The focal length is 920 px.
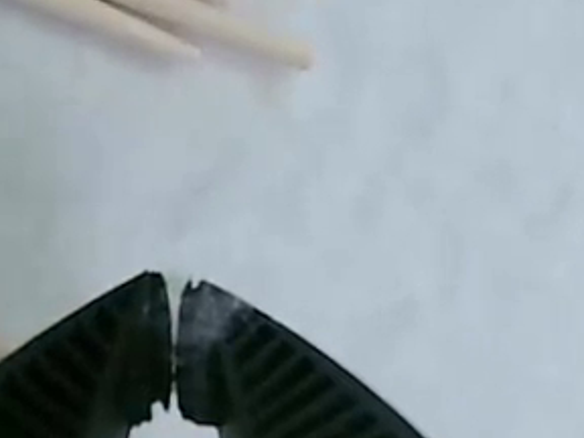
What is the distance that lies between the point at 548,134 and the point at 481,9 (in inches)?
1.21

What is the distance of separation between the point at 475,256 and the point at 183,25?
0.252ft

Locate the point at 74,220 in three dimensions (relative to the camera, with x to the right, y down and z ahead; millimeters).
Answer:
(-40, 0, 165)

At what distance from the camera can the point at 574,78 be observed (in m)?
0.21

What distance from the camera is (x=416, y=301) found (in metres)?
0.19

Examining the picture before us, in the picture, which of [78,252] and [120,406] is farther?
[78,252]

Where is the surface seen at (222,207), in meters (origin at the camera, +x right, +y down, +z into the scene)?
(-0.013, -0.002, 0.176)

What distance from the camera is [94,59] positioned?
0.17 meters

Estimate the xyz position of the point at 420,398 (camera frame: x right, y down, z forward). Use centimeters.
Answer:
(2.6, 3.6, 18.9)

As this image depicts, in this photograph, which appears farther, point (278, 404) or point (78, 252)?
point (78, 252)

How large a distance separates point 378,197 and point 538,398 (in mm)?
54

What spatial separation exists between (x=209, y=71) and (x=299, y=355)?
0.08m

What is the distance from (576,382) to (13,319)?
0.12 metres

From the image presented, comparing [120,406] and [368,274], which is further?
[368,274]

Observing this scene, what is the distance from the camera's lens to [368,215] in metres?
0.19

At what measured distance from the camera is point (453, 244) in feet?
0.64

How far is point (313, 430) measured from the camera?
10.5cm

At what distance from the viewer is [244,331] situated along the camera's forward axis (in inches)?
4.86

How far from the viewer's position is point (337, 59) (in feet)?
0.62

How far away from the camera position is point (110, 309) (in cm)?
12.6

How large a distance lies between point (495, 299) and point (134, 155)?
0.267ft
